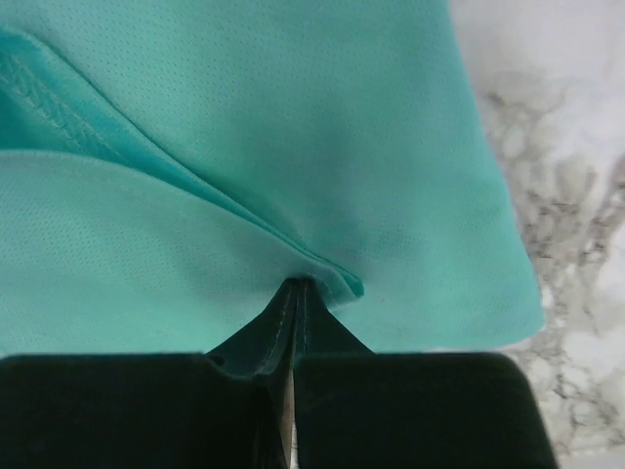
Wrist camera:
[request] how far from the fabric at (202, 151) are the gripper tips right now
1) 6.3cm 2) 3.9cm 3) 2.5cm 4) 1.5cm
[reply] 1) 6.3cm
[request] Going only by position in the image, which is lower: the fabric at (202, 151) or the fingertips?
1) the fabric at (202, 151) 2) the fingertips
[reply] 2) the fingertips
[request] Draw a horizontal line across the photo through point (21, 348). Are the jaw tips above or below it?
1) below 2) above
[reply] 2) above
